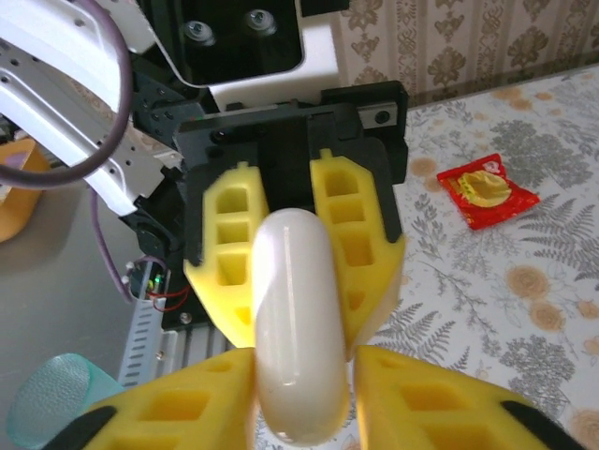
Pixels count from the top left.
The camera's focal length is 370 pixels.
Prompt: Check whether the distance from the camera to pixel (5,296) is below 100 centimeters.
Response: yes

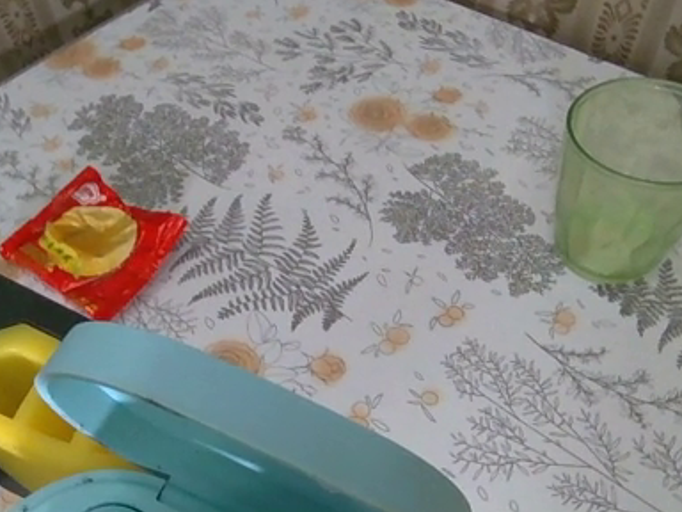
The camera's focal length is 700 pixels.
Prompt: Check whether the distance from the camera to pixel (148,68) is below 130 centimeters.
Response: yes

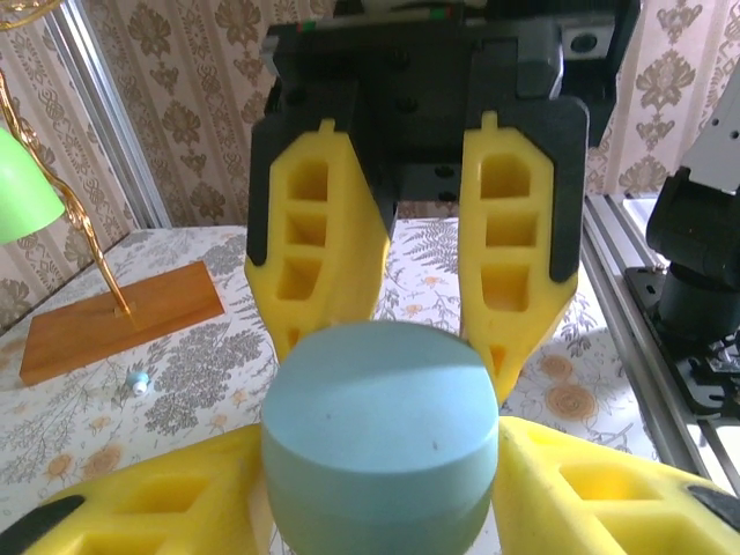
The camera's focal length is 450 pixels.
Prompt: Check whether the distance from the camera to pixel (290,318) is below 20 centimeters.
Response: yes

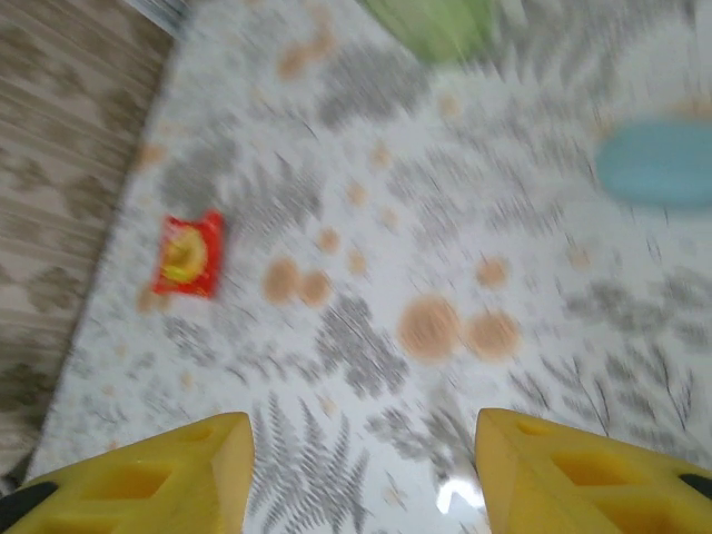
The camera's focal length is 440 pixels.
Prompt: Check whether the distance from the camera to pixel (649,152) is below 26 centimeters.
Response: yes

